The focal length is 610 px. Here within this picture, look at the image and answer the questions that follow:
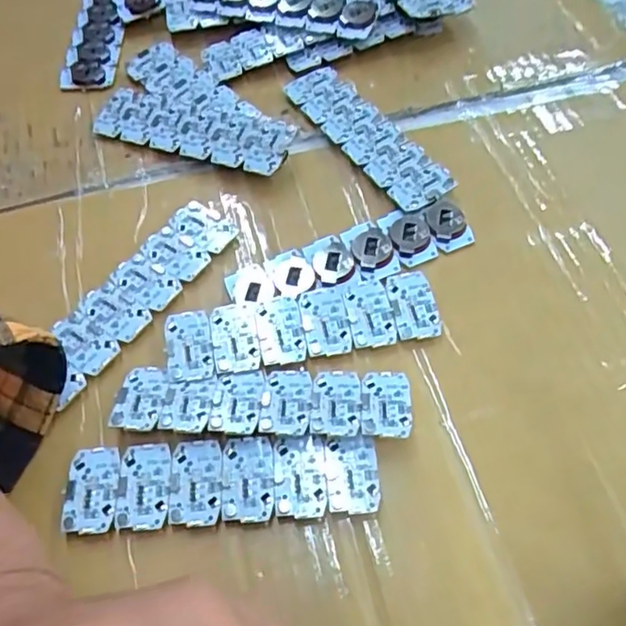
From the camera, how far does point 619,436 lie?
0.220 m

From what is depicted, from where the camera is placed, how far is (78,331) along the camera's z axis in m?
0.248

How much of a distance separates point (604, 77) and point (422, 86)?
95 mm

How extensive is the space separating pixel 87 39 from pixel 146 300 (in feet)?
0.613

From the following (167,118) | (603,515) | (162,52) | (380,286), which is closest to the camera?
(603,515)

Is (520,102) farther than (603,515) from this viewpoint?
Yes

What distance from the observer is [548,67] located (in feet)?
1.071

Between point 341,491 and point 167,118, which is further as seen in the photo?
point 167,118

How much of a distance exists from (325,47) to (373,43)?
0.026 m

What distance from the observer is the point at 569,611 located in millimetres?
190

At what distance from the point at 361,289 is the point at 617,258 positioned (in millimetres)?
111

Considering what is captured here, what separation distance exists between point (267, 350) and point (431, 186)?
108 mm

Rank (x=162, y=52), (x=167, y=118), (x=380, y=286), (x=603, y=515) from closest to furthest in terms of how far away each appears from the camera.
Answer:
(x=603, y=515) → (x=380, y=286) → (x=167, y=118) → (x=162, y=52)

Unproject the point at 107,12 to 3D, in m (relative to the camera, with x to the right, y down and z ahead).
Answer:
(-0.123, -0.180, 0.367)

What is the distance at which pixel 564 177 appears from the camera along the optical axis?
0.941ft

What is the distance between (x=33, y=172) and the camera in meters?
0.300

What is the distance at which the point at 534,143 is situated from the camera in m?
0.298

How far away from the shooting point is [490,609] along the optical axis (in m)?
0.192

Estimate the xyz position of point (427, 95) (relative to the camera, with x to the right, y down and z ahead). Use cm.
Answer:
(6.1, -11.5, 32.3)

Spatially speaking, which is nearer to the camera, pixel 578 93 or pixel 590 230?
pixel 590 230

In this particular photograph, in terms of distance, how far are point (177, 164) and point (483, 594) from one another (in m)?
0.228

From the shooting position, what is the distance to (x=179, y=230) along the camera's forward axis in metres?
0.273

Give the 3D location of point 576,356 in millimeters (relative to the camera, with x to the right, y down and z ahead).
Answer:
(102, 17, 238)
